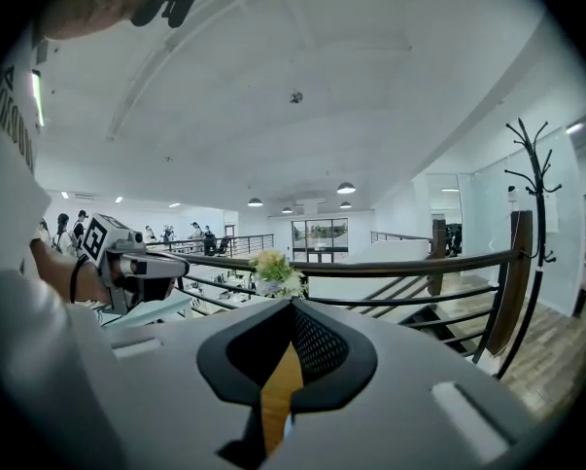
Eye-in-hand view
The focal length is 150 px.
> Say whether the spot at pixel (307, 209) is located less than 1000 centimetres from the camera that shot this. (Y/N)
Y
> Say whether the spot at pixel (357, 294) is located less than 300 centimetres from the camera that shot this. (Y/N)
Y
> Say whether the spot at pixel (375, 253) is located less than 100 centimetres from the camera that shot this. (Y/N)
N
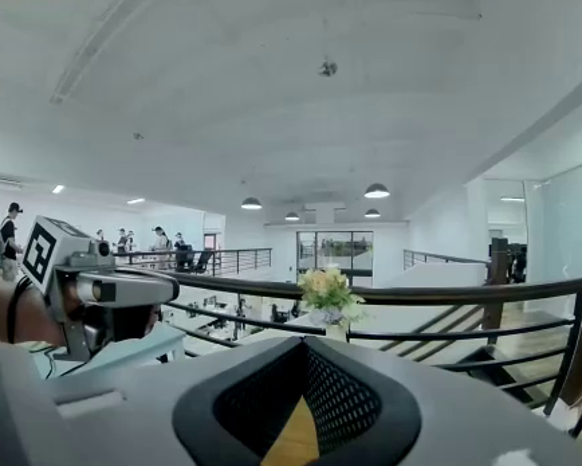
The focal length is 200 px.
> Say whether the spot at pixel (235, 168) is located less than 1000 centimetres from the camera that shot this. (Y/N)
Y
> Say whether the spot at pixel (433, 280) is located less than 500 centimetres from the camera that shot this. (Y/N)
Y
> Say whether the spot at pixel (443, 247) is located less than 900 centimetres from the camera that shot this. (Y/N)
Y
